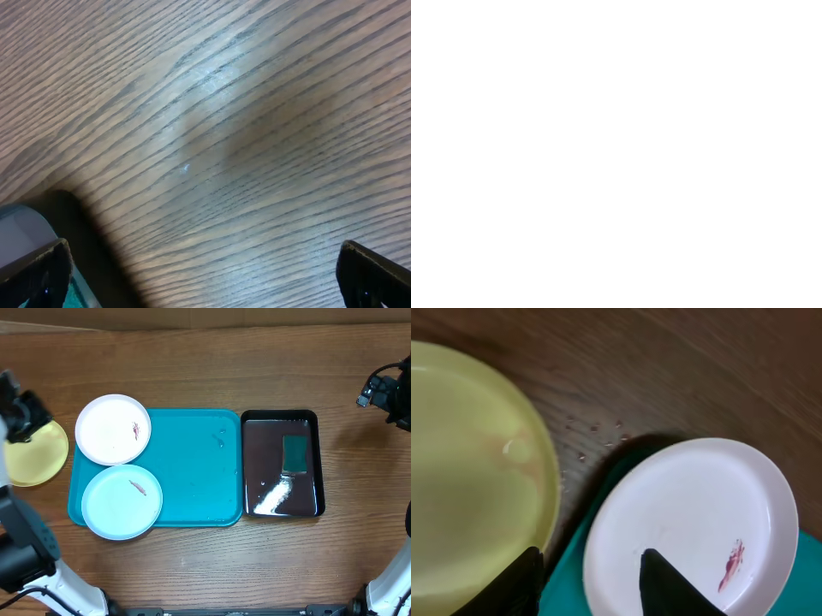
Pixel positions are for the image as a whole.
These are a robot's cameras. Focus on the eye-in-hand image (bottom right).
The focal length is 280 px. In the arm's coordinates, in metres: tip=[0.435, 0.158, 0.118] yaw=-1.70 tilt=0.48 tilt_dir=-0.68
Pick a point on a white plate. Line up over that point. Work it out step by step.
White plate: at (693, 513)
Spot straight below the gripper: (549, 498)
Gap right in the picture ≈ 0.117 m
Gap up in the picture ≈ -0.015 m
Picture right, in the arm's axes = (cos(yaw), sin(yaw)) = (cos(-1.70), sin(-1.70)) = (-0.129, -0.992)
Picture up, in the arm's axes = (-sin(yaw), cos(yaw)) = (0.992, -0.129)
Move = gap right × picture right + gap up × picture up = 0.117 × (-0.129, -0.992) + (-0.015) × (0.992, -0.129) = (-0.030, -0.114) m
Target = tip + move = (0.435, 0.158) + (-0.030, -0.114) = (0.405, 0.044) m
Distance to move = √((-0.030)² + (-0.114)²) = 0.118 m
Lined up before moving (within 0.02 m)? 0.118 ≥ 0.02, so no
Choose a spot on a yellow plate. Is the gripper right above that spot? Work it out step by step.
Yellow plate: at (411, 471)
Spot straight below the gripper: (549, 498)
Gap right in the picture ≈ -0.094 m
Gap up in the picture ≈ 0.021 m
Picture right, in the arm's axes = (cos(yaw), sin(yaw)) = (cos(-1.70), sin(-1.70)) = (-0.129, -0.992)
Picture up, in the arm's axes = (-sin(yaw), cos(yaw)) = (0.992, -0.129)
Move = gap right × picture right + gap up × picture up = -0.094 × (-0.129, -0.992) + 0.021 × (0.992, -0.129) = (0.033, 0.091) m
Target = tip + move = (0.435, 0.158) + (0.033, 0.091) = (0.468, 0.249) m
Distance to move = √(0.033² + 0.091²) = 0.097 m
Lined up (within 0.02 m)? 0.097 ≥ 0.02, so no
